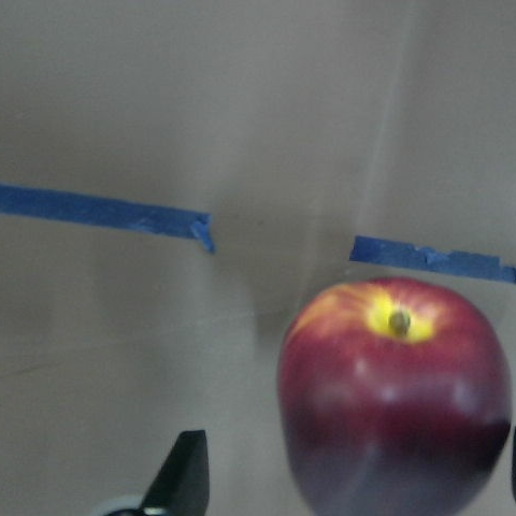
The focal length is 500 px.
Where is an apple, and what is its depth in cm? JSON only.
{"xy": [395, 378], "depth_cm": 13.2}
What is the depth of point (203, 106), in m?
0.153
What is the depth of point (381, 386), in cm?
13.2
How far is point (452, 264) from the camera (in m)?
0.188
